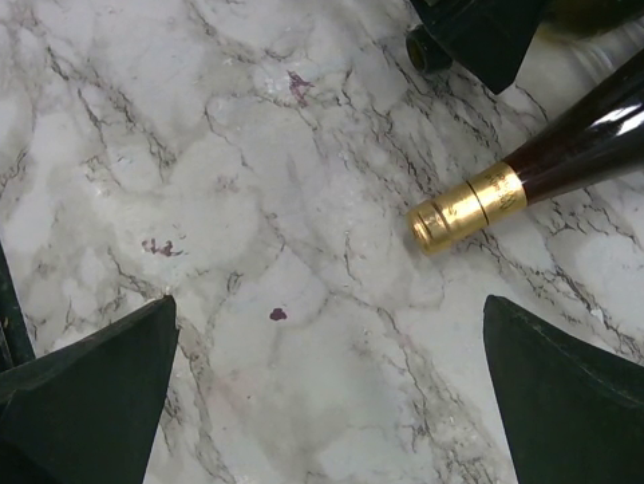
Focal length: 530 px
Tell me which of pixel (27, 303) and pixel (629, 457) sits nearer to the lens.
Pixel (629, 457).
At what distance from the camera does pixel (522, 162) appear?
28.0 cm.
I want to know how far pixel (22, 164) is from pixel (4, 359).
12.2 cm.
